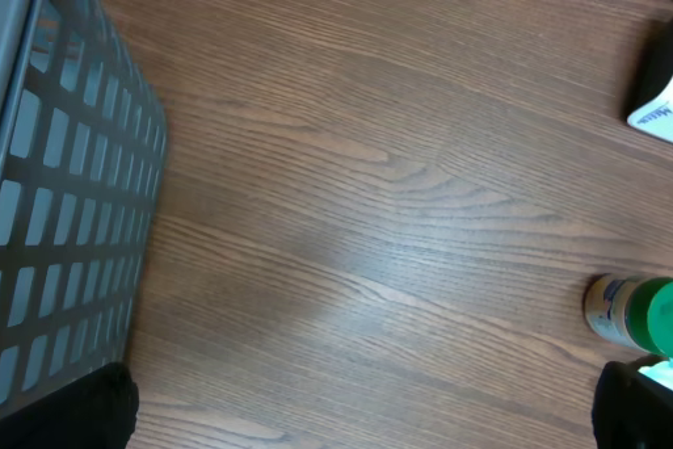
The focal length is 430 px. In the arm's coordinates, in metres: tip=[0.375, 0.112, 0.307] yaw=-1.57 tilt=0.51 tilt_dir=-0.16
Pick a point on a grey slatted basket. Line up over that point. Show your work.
Grey slatted basket: at (46, 126)
Where the gripper would land: (313, 289)
Offset right in the picture ≈ -0.114 m
Offset up in the picture ≈ 0.081 m
Picture right, in the arm's axes = (cos(yaw), sin(yaw)) = (cos(-1.57), sin(-1.57)) = (0.001, -1.000)
Picture up, in the arm's axes = (-sin(yaw), cos(yaw)) = (1.000, 0.001)
Move = offset right × picture right + offset up × picture up = -0.114 × (0.001, -1.000) + 0.081 × (1.000, 0.001) = (0.081, 0.114) m
Target = tip + move = (0.375, 0.112) + (0.081, 0.114) = (0.456, 0.226) m
Length of the move = √(0.081² + 0.114²) = 0.140 m
Lined up before moving (within 0.02 m)? 0.140 ≥ 0.02, so no
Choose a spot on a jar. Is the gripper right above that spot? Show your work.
Jar: at (655, 314)
Where the gripper would land: (313, 289)
Offset right in the picture ≈ 0.275 m
Offset up in the picture ≈ -0.015 m
Picture right, in the arm's axes = (cos(yaw), sin(yaw)) = (cos(-1.57), sin(-1.57)) = (0.001, -1.000)
Picture up, in the arm's axes = (-sin(yaw), cos(yaw)) = (1.000, 0.001)
Move = offset right × picture right + offset up × picture up = 0.275 × (0.001, -1.000) + (-0.015) × (1.000, 0.001) = (-0.015, -0.275) m
Target = tip + move = (0.375, 0.112) + (-0.015, -0.275) = (0.360, -0.163) m
Length of the move = √((-0.015)² + (-0.275)²) = 0.275 m
Lined up (within 0.02 m)? 0.275 ≥ 0.02, so no
